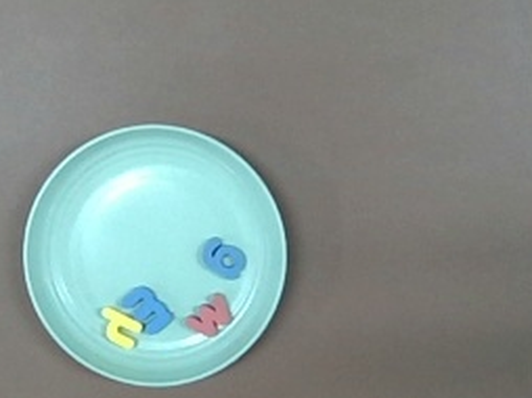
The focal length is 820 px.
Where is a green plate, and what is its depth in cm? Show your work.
Position in the image: (95, 231)
Edges: (24, 255), (287, 255)
Size in the image = 287 - 24 = 263 px
Real size: about 20.0 cm
Depth = focal length * real size / size in the image = 820 * 20.0 / 263 = 62.4 cm
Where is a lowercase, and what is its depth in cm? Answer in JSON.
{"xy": [212, 317], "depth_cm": 63.2}
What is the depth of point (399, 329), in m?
0.643
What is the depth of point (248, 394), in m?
0.650
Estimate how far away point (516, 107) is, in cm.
62.5
